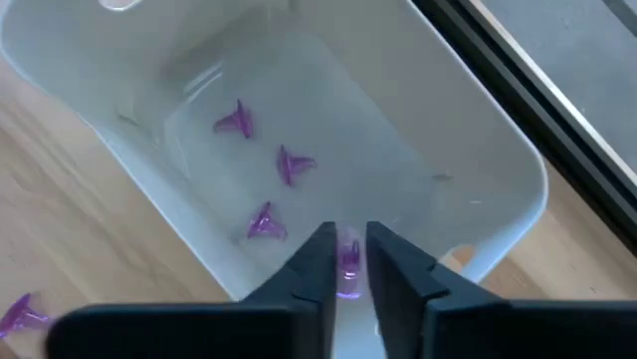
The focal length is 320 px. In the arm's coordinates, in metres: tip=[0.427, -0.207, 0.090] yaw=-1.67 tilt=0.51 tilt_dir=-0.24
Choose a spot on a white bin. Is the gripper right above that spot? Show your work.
White bin: pixel (478, 149)
Going straight down, the gripper lands at: (329, 231)
Offset right in the picture ≈ 0.067 m
Offset up in the picture ≈ 0.040 m
Picture right, in the arm's axes = (cos(yaw), sin(yaw)) = (cos(-1.67), sin(-1.67)) = (-0.099, -0.995)
Picture up, in the arm's axes = (-sin(yaw), cos(yaw)) = (0.995, -0.099)
Move = offset right × picture right + offset up × picture up = 0.067 × (-0.099, -0.995) + 0.040 × (0.995, -0.099) = (0.033, -0.071) m
Target = tip + move = (0.427, -0.207) + (0.033, -0.071) = (0.460, -0.278) m
Length of the move = √(0.033² + (-0.071)²) = 0.078 m
Lined up (within 0.02 m)? 0.078 ≥ 0.02, so no
